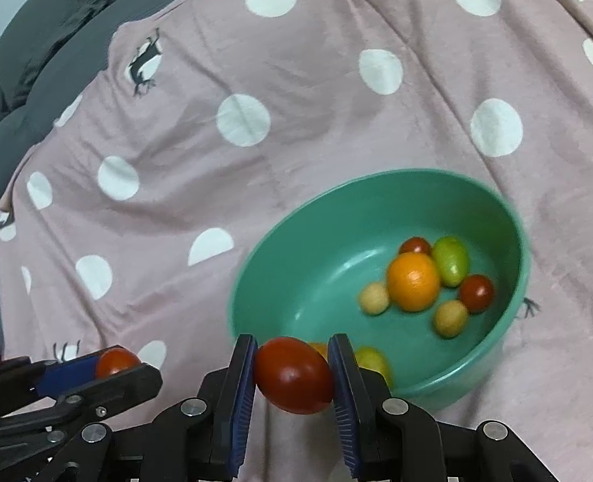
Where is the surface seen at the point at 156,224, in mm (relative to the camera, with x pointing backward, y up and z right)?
(-460, 25, -204)

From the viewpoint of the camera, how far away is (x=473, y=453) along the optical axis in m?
0.061

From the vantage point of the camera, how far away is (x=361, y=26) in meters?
0.398

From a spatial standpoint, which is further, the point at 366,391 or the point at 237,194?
the point at 237,194

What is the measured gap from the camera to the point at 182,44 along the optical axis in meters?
0.379

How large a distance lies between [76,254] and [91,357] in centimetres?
38.8

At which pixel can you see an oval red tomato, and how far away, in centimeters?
(295, 375), 10.2 centimeters

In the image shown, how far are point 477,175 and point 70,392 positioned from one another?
0.396 meters

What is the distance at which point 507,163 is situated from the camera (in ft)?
0.988

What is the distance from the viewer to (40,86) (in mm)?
539

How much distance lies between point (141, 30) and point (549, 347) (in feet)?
2.137

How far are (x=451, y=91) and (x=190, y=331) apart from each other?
425 mm

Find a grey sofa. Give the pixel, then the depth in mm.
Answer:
(77, 20), 497 mm

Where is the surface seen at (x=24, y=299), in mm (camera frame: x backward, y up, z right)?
(-477, -104, -518)

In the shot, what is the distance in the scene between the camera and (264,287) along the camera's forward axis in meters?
0.271

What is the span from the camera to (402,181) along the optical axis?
0.271m

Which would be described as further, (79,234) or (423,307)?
(79,234)

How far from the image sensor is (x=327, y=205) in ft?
0.969
